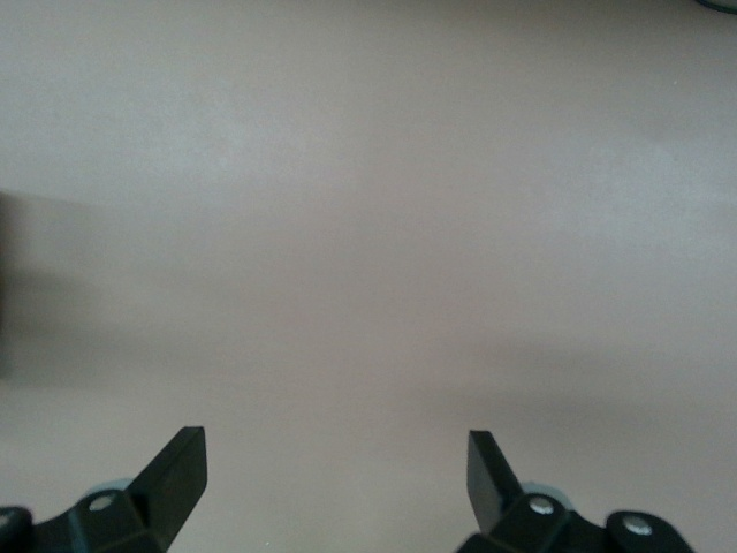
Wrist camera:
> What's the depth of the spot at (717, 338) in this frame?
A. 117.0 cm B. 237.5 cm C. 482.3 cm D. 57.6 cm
D.
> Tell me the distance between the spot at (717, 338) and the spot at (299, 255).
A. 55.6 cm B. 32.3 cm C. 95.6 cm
A.
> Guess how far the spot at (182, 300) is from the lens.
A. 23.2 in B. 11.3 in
A.
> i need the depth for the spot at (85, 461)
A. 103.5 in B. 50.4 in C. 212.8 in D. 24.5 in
D.
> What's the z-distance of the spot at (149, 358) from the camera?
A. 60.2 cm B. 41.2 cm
A.
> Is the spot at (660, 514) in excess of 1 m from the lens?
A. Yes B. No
B.
